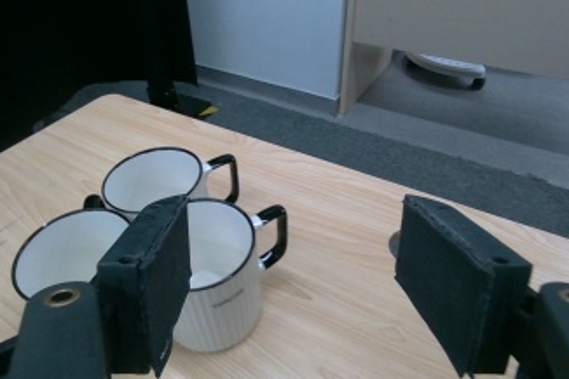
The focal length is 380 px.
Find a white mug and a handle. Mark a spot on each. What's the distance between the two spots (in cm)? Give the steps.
White mug: at (220, 311), depth ≈ 26.6 cm
Handle: at (215, 163), depth ≈ 36.0 cm
Gap in the image plane ≈ 11.3 cm
Depth gap = 36.0 - 26.6 = 9.4 cm
Total distance = sqrt(gap in the image plane^2 + depth gap^2) = sqrt(11.3^2 + 9.4^2) = 14.7 cm
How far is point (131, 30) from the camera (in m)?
1.445
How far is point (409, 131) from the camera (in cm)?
151.7
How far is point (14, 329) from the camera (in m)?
0.335
